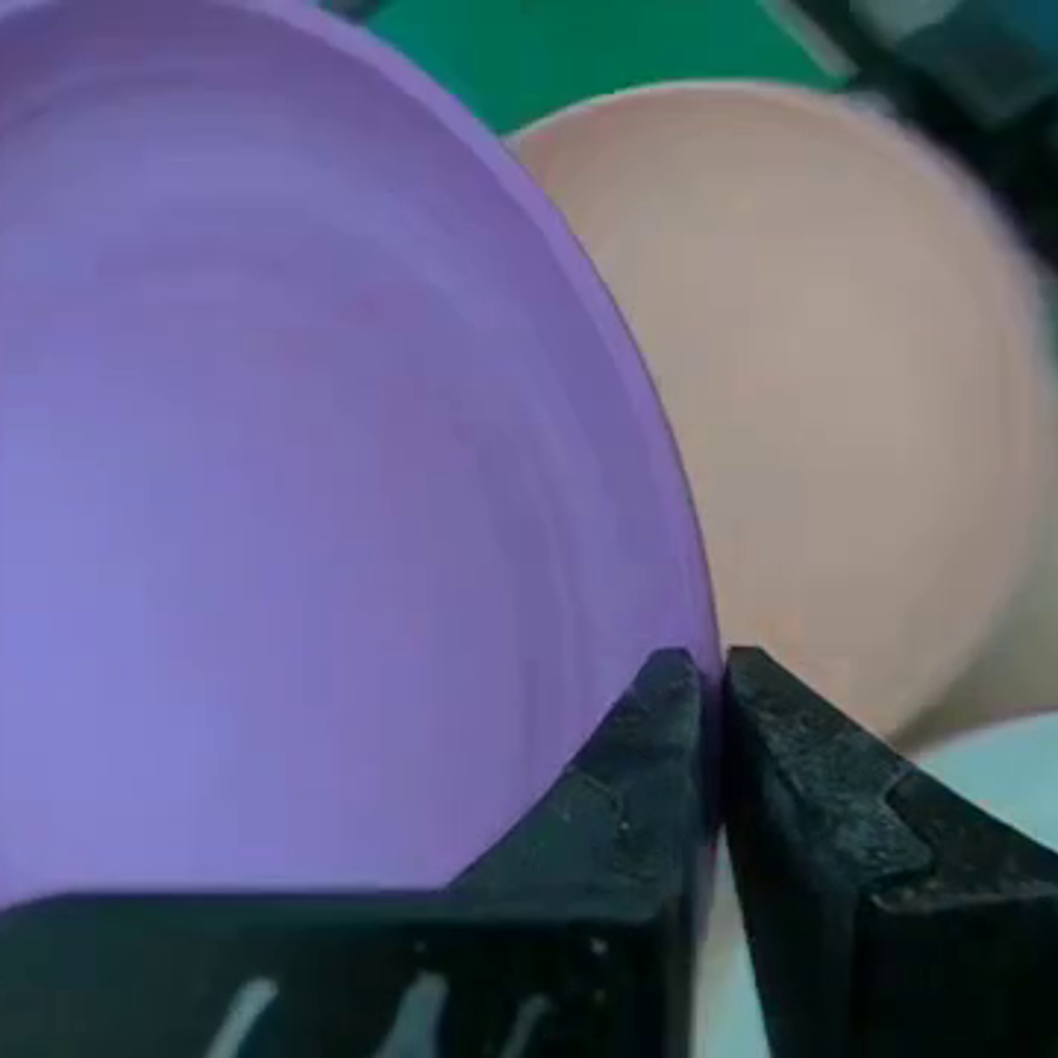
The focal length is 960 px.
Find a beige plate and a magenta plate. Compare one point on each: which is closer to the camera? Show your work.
Beige plate: at (806, 260), depth ≈ 25.8 cm
Magenta plate: at (192, 568), depth ≈ 15.4 cm
Comparison: 15.4 < 25.8
Closer to the camera: magenta plate
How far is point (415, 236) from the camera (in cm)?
13.0
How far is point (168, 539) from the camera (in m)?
0.155
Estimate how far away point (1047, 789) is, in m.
0.196
